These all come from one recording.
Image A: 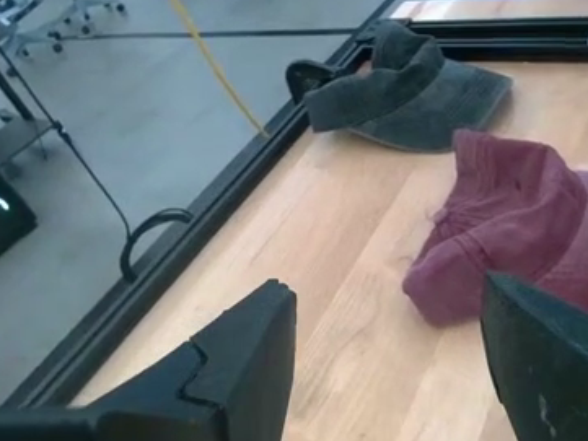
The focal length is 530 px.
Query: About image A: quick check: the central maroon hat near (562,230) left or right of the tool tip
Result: Right
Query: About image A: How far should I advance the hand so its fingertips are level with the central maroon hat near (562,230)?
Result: About 229 millimeters
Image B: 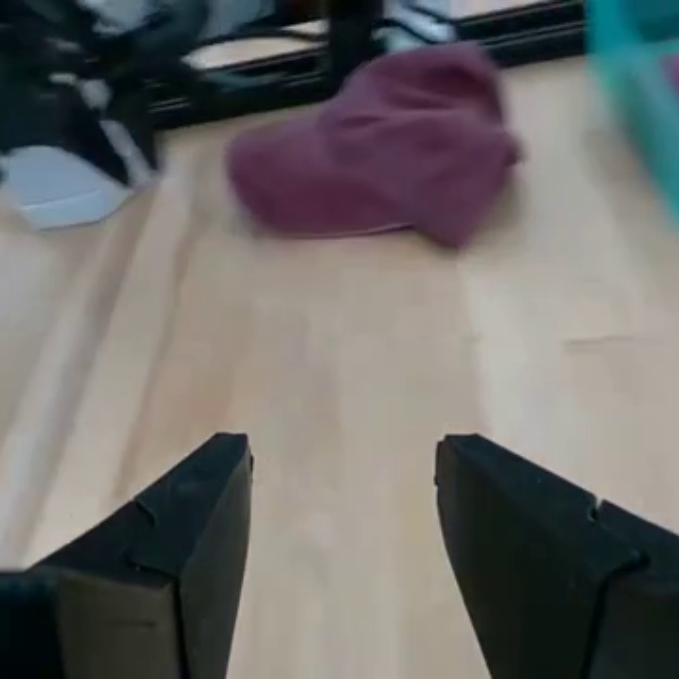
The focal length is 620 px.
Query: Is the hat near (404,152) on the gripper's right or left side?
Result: Right
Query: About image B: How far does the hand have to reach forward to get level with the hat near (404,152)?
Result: About 319 millimeters
